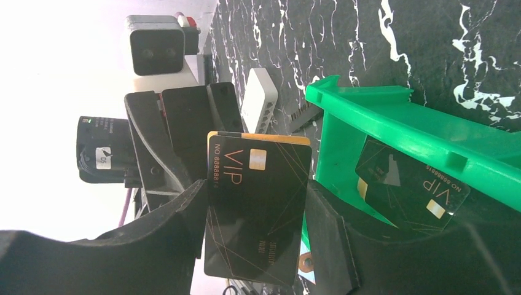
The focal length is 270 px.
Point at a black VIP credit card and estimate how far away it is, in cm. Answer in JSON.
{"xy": [416, 196], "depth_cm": 18.9}
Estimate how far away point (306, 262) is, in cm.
32.9
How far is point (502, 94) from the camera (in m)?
0.14
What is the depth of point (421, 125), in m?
0.15
